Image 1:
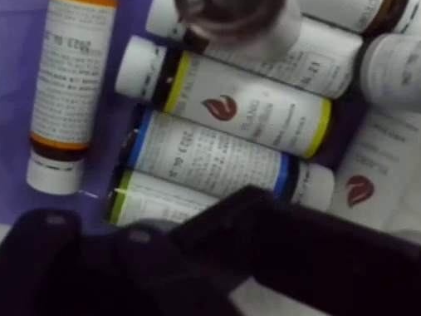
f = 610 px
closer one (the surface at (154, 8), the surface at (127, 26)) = surface at (154, 8)
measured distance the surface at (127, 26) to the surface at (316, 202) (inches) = 4
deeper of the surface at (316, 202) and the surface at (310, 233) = surface at (316, 202)
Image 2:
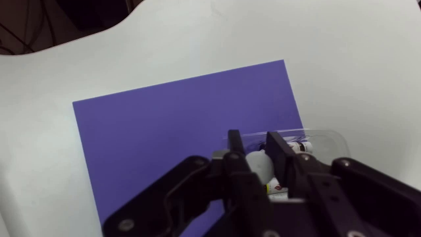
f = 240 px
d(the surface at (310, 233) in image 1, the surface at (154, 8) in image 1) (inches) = 4
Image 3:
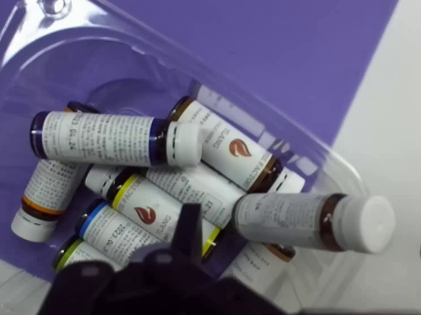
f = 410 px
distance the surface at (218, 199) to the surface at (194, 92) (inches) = 3
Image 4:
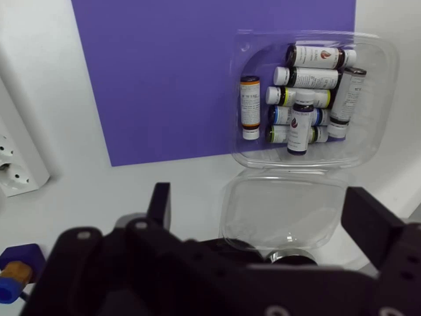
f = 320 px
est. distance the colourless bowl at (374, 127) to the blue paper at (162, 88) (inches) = 12
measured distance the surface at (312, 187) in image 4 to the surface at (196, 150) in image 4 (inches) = 7
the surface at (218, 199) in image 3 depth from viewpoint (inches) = 8
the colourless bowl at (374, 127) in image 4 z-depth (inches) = 18
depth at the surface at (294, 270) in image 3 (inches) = 10
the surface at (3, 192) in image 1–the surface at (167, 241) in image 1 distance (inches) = 6
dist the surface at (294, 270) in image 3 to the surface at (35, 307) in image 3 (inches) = 6
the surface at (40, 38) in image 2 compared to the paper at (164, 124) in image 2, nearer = paper at (164, 124) in image 2
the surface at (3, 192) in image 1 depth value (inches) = 10
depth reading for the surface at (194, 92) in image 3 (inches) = 9
